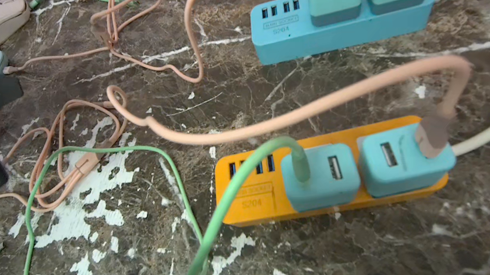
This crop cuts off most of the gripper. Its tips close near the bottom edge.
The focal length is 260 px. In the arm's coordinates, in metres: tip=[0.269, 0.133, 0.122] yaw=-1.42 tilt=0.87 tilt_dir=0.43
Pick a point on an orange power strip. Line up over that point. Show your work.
Orange power strip: pixel (260, 204)
Where the gripper would land: (300, 240)
Offset right in the image ≈ -0.024 m
Offset up in the image ≈ 0.023 m
Image right, in the arm's axes = (cos(yaw), sin(yaw)) = (cos(-1.42), sin(-1.42)) = (0.150, -0.989)
Image up, in the arm's axes = (-sin(yaw), cos(yaw)) = (0.989, 0.150)
Move = offset right × image right + offset up × image up = -0.024 × (0.150, -0.989) + 0.023 × (0.989, 0.150) = (0.019, 0.027) m
Target = tip + move = (0.269, 0.133) + (0.019, 0.027) = (0.288, 0.160) m
Length of the move = √(0.019² + 0.027²) = 0.033 m
Lined up already (within 0.02 m)? 0.033 ≥ 0.02, so no
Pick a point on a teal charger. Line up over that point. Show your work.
Teal charger: pixel (331, 186)
Where the gripper would land: (300, 240)
Offset right in the image ≈ 0.029 m
Offset up in the image ≈ 0.029 m
Image right, in the arm's axes = (cos(yaw), sin(yaw)) = (cos(-1.42), sin(-1.42)) = (0.150, -0.989)
Image up, in the arm's axes = (-sin(yaw), cos(yaw)) = (0.989, 0.150)
Move = offset right × image right + offset up × image up = 0.029 × (0.150, -0.989) + 0.029 × (0.989, 0.150) = (0.033, -0.024) m
Target = tip + move = (0.269, 0.133) + (0.033, -0.024) = (0.302, 0.109) m
Length of the move = √(0.033² + (-0.024)²) = 0.041 m
Lined up already (within 0.02 m)? 0.041 ≥ 0.02, so no
